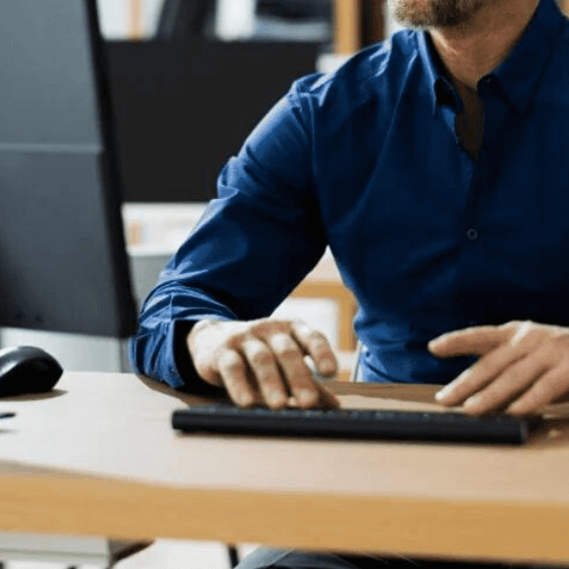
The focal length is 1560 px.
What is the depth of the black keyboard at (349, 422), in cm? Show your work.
Edge pixels: (170, 417), (528, 428)
Real span: about 28.5 cm
Apparent span = sqrt((528 - 170)^2 + (428 - 417)^2) = 358 px
Distance from the camera = focal length * real span / apparent span = 1560 * 28.5 / 358 = 124.2 cm
